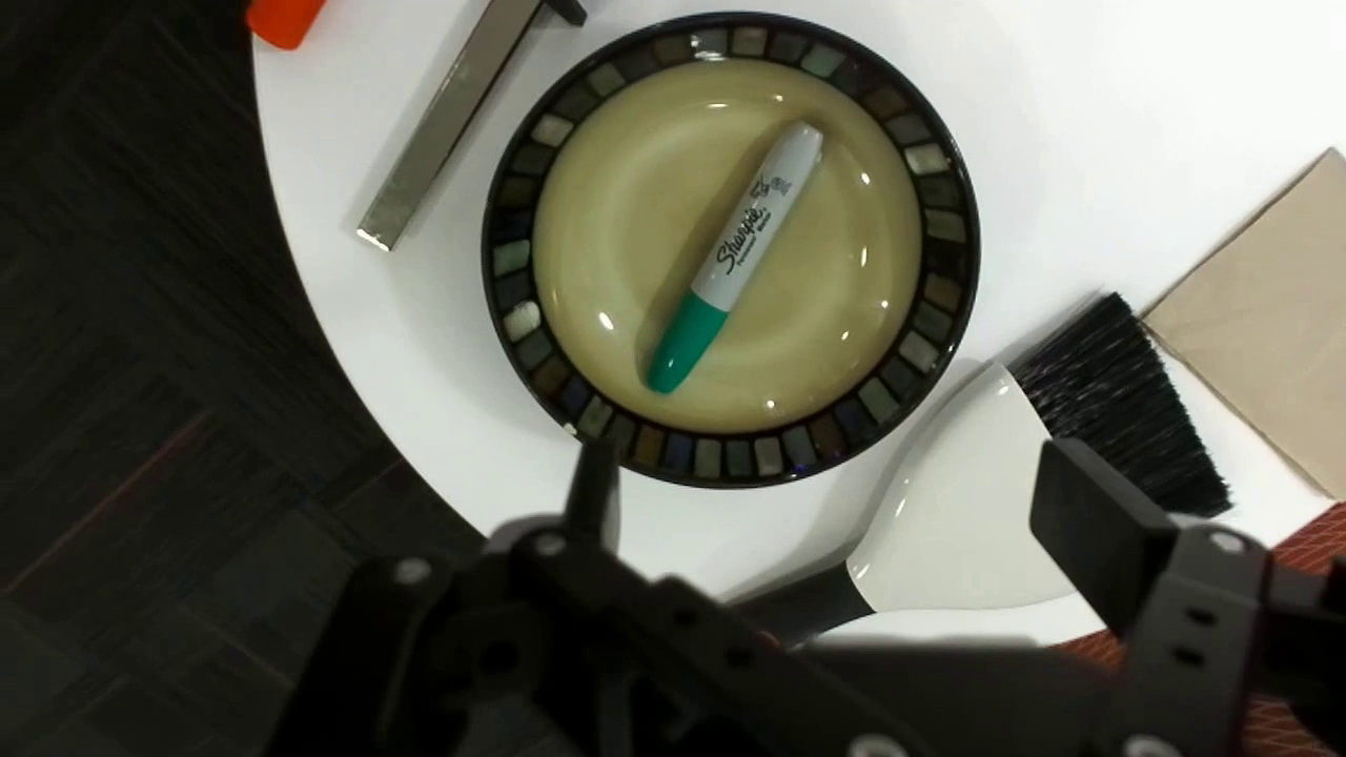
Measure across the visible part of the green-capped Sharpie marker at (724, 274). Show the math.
True size ≈ 13.6 cm
Endpoints: (656, 391), (811, 126)
Size in pixels = sqrt((811 - 656)^2 + (391 - 126)^2) = 307 px
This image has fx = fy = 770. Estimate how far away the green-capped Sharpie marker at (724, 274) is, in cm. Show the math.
Depth = focal length * true size / size in pixels = 770 * 13.6 / 307 = 34.1 cm
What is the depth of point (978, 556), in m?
0.436
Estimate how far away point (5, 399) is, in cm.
118.5
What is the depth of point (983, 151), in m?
0.354
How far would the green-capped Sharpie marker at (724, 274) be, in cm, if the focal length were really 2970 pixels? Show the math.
Depth = focal length * true size / size in pixels = 2970 * 13.6 / 307 = 131.6 cm
